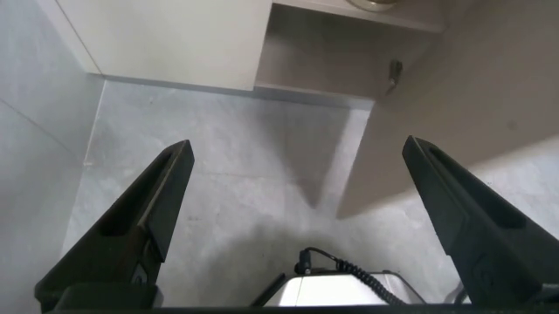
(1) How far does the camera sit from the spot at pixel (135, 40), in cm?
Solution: about 61 centimeters
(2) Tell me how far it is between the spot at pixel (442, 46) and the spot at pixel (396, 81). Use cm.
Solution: about 17 centimeters
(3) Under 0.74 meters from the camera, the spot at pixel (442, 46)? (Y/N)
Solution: Y
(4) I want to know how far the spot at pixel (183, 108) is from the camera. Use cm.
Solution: about 86 centimeters
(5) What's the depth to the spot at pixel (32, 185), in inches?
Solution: about 22 inches
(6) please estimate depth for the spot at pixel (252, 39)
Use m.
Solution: about 0.62 meters
